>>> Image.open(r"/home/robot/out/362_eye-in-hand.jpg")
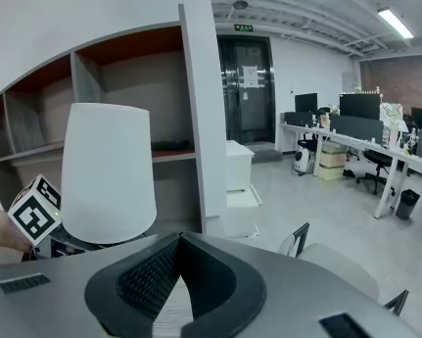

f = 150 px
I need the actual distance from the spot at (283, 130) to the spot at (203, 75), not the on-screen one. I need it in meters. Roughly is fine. 3.6 metres
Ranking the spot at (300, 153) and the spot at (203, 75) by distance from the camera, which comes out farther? the spot at (300, 153)
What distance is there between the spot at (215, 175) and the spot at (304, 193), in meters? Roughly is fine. 2.0 metres
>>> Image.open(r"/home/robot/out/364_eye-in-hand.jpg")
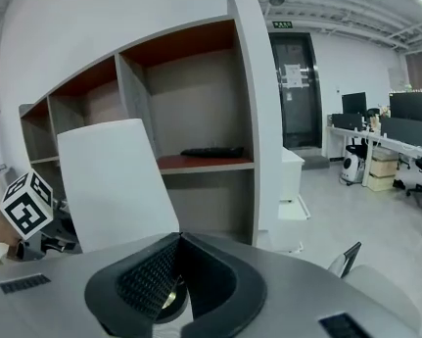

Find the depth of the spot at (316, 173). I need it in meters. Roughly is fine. 2.6 metres
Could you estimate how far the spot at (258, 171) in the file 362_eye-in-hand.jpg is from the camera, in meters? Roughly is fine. 2.8 metres
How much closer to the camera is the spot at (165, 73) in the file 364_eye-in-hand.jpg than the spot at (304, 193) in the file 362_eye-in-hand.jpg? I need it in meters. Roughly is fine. 1.7 metres
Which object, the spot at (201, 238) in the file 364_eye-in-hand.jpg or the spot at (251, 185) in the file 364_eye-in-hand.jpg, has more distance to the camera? the spot at (251, 185) in the file 364_eye-in-hand.jpg
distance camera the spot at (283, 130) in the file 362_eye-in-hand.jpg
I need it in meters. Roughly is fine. 3.4 metres
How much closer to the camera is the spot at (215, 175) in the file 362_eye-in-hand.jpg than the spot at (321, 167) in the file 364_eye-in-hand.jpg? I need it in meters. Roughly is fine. 2.3 metres
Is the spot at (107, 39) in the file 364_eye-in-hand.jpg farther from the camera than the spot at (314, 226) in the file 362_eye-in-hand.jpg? no
